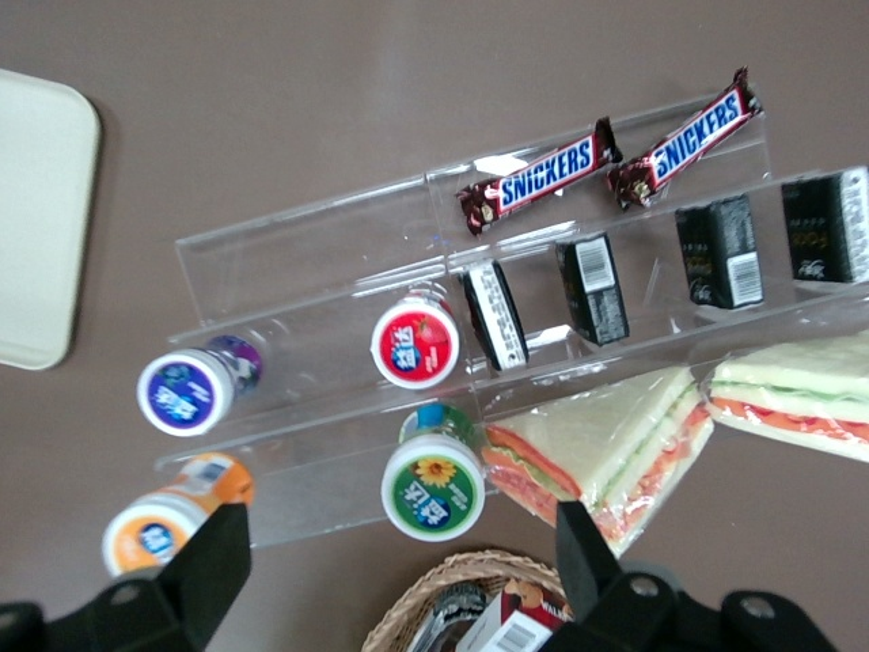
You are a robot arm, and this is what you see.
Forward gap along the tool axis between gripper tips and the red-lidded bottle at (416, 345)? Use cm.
around 17.6 cm
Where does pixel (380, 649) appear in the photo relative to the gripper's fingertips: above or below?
below
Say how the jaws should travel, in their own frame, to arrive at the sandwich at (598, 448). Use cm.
9.1 cm to the right, then 2.5 cm down, then 11.5 cm forward
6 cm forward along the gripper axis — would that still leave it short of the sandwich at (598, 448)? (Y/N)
Y
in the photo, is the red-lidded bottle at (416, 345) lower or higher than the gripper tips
higher
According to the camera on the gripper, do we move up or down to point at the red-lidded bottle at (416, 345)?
up
